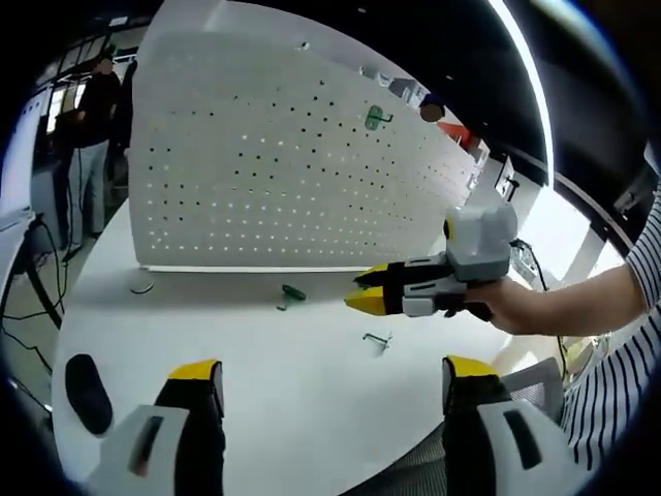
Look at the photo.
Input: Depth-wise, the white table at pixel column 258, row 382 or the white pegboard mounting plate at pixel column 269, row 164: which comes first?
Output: The white table.
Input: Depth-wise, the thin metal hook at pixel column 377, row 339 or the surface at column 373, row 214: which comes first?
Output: The thin metal hook at pixel column 377, row 339.
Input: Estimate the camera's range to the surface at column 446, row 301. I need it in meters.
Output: 0.192 meters.
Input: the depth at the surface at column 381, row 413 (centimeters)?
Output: 23.6 centimeters.
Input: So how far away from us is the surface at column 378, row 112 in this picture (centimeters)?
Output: 28.8 centimeters.
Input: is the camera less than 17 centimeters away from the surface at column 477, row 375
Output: Yes.
